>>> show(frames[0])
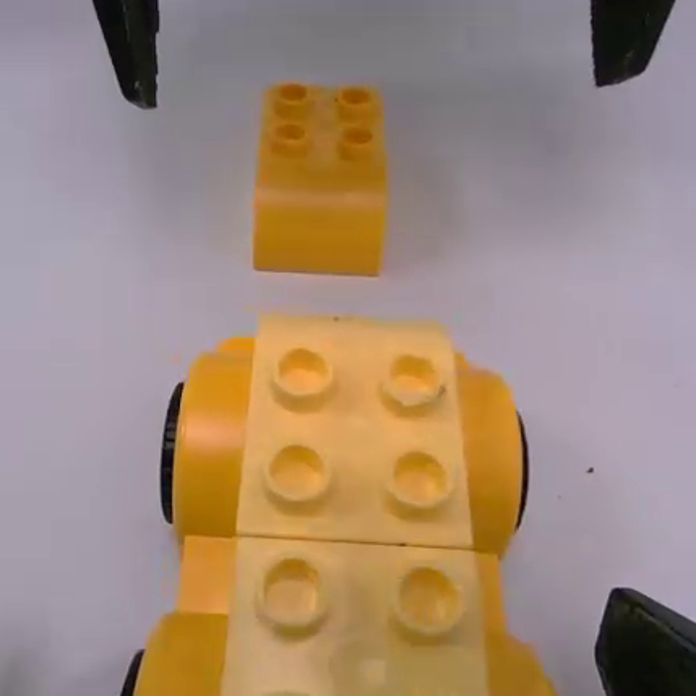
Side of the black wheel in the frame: left.
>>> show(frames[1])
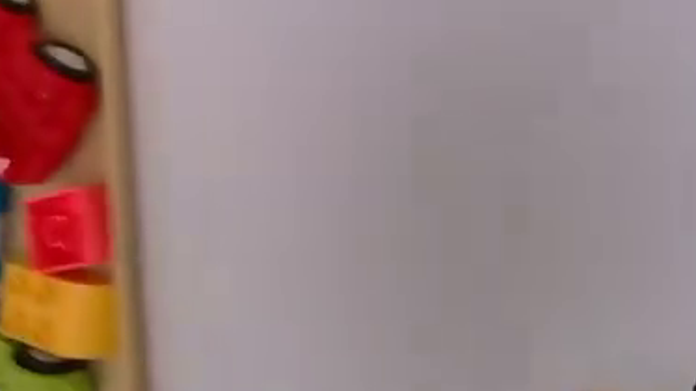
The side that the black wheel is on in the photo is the left.
